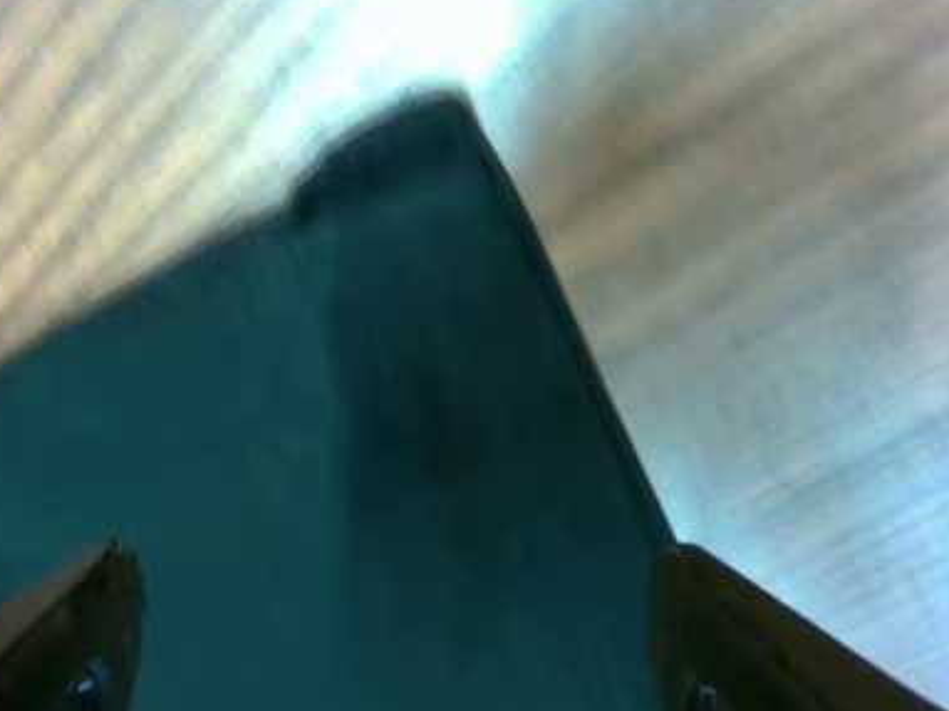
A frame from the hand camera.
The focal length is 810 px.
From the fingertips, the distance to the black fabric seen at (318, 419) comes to 7.5 cm.
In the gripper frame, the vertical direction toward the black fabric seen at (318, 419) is down.
